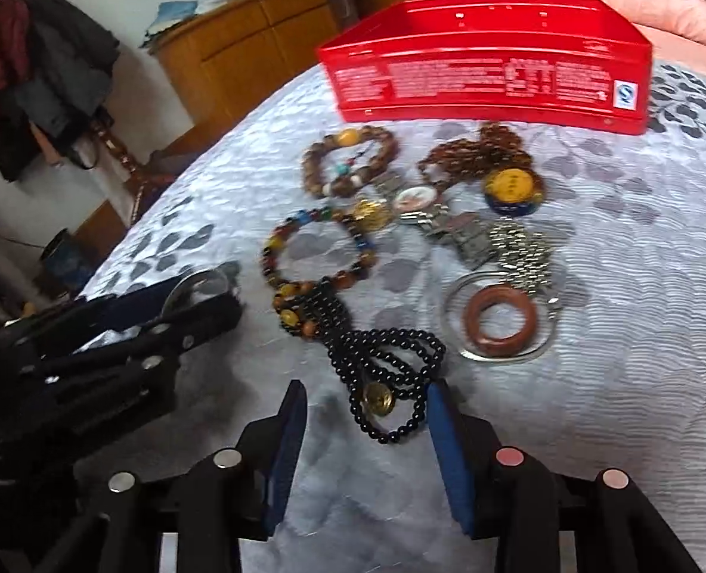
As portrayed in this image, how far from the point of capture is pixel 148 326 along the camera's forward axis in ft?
0.44

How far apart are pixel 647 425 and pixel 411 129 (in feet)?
0.78

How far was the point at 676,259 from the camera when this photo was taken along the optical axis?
120 millimetres

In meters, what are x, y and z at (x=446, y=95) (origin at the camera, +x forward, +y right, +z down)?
(0.228, 0.065, -0.135)

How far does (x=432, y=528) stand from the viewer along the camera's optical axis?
94 millimetres

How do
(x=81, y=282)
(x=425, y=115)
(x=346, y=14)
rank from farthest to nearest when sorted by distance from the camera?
(x=346, y=14)
(x=81, y=282)
(x=425, y=115)

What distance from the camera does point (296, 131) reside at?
305 mm

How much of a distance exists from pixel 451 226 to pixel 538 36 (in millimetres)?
144

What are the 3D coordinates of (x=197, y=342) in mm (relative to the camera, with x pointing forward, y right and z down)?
(147, -67, 24)

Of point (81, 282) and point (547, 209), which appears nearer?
point (547, 209)

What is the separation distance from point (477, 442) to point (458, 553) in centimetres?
4.3

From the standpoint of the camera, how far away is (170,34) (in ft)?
3.63

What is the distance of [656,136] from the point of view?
0.17 meters

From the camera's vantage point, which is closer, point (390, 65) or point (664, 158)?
point (664, 158)

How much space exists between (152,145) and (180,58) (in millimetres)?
523

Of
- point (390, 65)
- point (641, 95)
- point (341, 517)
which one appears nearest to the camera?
point (341, 517)

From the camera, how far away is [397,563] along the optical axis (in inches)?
3.49

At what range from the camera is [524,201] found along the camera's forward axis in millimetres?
164

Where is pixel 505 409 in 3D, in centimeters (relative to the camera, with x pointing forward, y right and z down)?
(11.2, 5.2, 4.2)

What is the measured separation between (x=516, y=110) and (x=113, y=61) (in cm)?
175.1

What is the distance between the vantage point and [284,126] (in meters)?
0.32

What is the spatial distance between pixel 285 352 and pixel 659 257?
17.7cm
